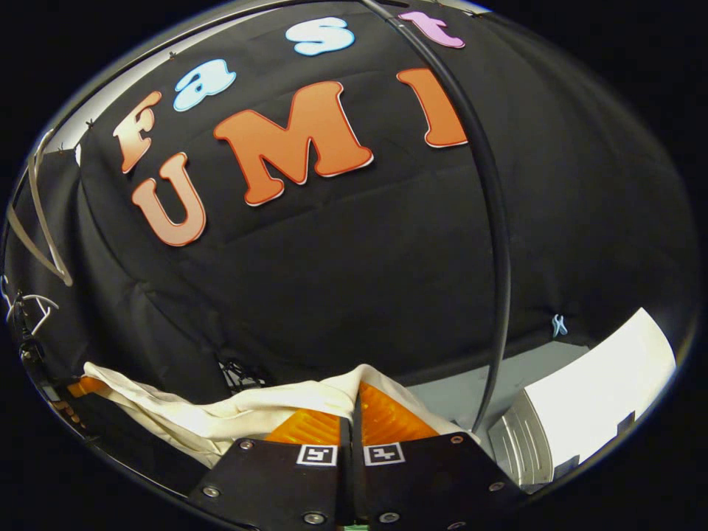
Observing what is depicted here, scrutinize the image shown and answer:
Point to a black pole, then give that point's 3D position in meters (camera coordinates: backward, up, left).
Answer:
(502, 294), at (-0.251, -0.040, -0.186)

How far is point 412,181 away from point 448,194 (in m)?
0.124

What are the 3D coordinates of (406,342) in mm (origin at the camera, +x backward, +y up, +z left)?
(-966, -381, -234)

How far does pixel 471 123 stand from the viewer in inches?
6.33

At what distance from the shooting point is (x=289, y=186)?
0.630 metres

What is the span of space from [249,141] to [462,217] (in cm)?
70.8

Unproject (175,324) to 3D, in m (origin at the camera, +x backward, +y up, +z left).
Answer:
(-0.846, -0.311, 0.841)

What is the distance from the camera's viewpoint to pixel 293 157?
0.588 metres

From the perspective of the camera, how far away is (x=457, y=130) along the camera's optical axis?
0.565m

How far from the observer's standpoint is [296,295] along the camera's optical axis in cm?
82.3

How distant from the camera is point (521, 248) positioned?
0.761 meters

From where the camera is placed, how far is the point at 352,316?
0.874 meters

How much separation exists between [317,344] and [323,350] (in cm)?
5.6

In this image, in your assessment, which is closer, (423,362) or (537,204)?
(537,204)

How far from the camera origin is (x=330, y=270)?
0.769 meters

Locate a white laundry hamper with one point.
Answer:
(523, 442)

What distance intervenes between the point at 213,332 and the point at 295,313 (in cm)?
51.6

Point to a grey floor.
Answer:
(453,394)

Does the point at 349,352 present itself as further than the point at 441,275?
Yes

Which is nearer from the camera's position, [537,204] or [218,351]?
[537,204]
